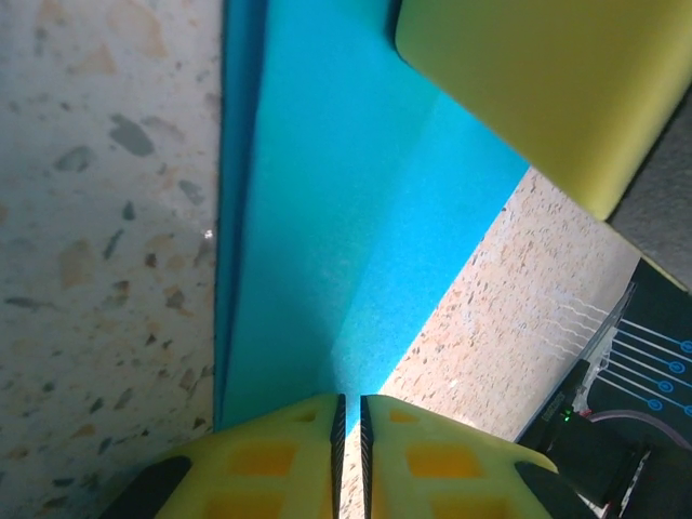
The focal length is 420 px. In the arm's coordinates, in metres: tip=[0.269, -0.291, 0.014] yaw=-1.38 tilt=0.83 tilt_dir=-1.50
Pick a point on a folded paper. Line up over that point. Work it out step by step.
Folded paper: at (335, 205)
Where the gripper would land: (335, 401)
Gap right in the picture ~ 0.001 m
Gap up in the picture ~ 0.049 m
Picture right, in the arm's axes = (cos(yaw), sin(yaw)) = (cos(-1.38), sin(-1.38)) = (0.190, -0.982)
Picture up, in the arm's axes = (-sin(yaw), cos(yaw)) = (0.982, 0.190)
Move = gap right * picture right + gap up * picture up = 0.001 * (0.190, -0.982) + 0.049 * (0.982, 0.190) = (0.048, 0.008) m
Target = tip + move = (0.269, -0.291) + (0.048, 0.008) = (0.317, -0.283) m
Length of the move = sqrt(0.048**2 + 0.008**2) = 0.049 m
Lined up before the move (within 0.02 m)? 0.049 >= 0.02, so no
